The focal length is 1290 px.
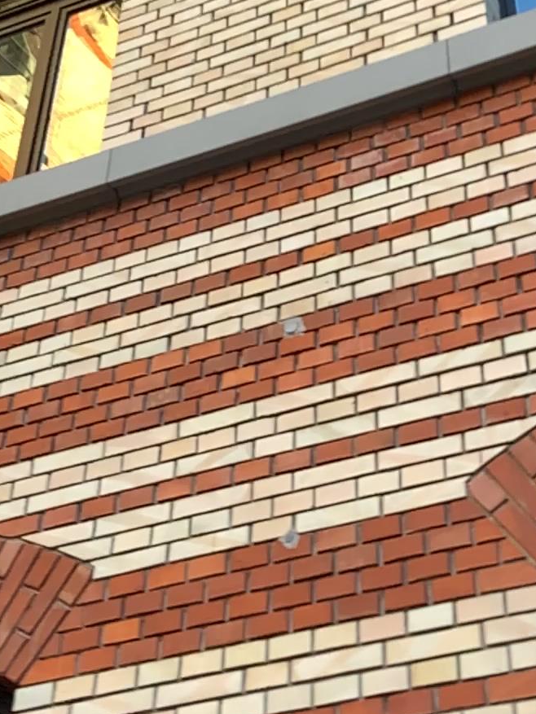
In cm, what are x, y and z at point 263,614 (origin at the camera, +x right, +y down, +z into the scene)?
(-1, 68, 344)

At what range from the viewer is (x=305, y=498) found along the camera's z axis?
142 inches

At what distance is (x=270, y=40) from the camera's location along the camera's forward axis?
4909 mm

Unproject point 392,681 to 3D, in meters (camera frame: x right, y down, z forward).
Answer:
(0.30, 0.80, 3.17)

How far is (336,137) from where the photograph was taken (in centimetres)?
443

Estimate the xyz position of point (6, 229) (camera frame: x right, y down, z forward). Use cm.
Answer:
(-97, -48, 493)

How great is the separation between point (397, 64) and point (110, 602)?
79.9 inches

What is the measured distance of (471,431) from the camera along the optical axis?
11.5ft

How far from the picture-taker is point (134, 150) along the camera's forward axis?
4814 millimetres

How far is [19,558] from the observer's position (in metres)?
3.93

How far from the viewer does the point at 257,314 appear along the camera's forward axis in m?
4.11

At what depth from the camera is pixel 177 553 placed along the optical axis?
368 cm

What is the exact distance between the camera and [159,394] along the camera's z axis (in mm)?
4089
